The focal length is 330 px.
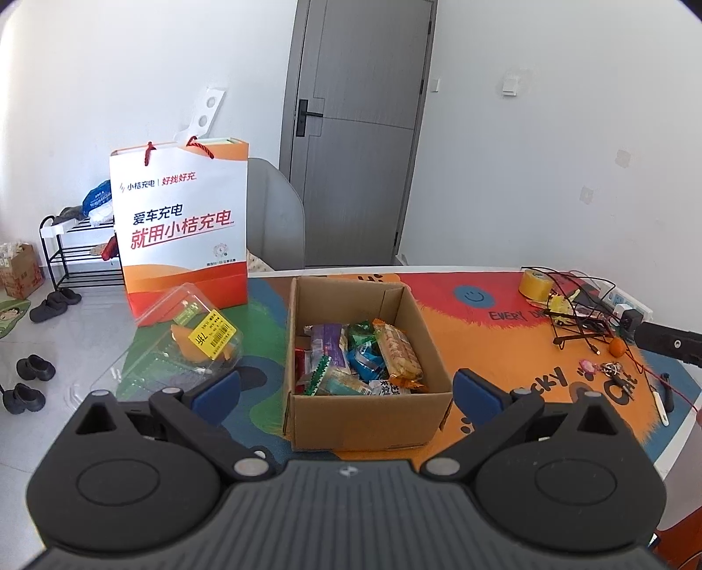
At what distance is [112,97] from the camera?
125.7cm

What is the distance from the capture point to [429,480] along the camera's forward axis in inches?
2.25

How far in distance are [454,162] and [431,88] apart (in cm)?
59.1

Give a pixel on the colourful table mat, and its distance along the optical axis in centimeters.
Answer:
[504, 350], 50.0 centimeters

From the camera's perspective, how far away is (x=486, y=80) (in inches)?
48.10

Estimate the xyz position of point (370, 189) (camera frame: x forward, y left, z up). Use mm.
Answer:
(2064, -154, 684)

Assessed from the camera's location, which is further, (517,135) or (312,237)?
(312,237)

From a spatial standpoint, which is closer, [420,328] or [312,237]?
[420,328]

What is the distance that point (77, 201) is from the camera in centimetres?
148.7

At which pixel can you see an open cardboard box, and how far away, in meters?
(363,412), 0.273 meters

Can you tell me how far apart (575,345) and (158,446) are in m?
0.691

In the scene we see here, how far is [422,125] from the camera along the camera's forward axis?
6.137ft

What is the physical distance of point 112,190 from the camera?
32.7 cm

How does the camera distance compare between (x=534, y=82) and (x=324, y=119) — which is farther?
(x=324, y=119)

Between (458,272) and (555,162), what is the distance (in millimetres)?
693

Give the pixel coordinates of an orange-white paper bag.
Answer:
(184, 228)

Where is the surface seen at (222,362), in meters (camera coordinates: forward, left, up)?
(0.358, 0.147, -0.081)

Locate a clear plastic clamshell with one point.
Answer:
(189, 346)

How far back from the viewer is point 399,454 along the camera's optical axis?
1.056 ft

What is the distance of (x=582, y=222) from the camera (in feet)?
2.884

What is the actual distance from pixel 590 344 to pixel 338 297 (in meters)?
0.521
